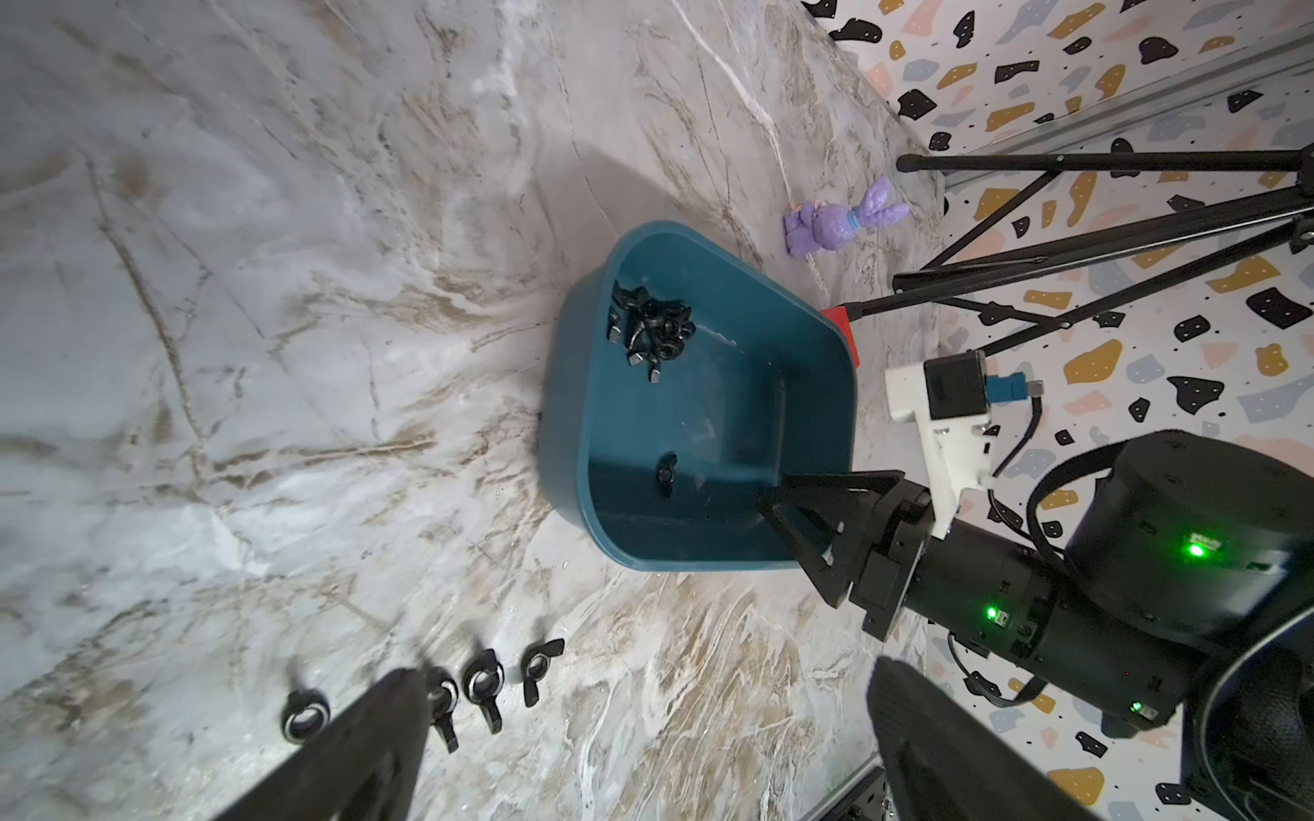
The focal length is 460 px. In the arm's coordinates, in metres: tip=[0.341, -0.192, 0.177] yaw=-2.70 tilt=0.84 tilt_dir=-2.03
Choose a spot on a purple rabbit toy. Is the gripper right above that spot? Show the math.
Purple rabbit toy: pixel (818, 226)
Where the gripper would land: (420, 546)
Gap right in the picture ≈ 0.286 m
Gap up in the picture ≈ 0.205 m
Picture right, in the arm's axes = (cos(yaw), sin(yaw)) = (cos(-2.70), sin(-2.70)) = (-0.904, -0.427)
Picture up, in the arm's axes = (-sin(yaw), cos(yaw)) = (0.427, -0.904)
Move = gap right × picture right + gap up × picture up = 0.286 × (-0.904, -0.427) + 0.205 × (0.427, -0.904) = (-0.171, -0.307) m
Goal = tip + move = (0.341, -0.192) + (-0.171, -0.307) = (0.170, -0.499) m
Length of the move = √((-0.171)² + (-0.307)²) = 0.351 m
Lined up (within 0.02 m)? 0.351 ≥ 0.02, so no
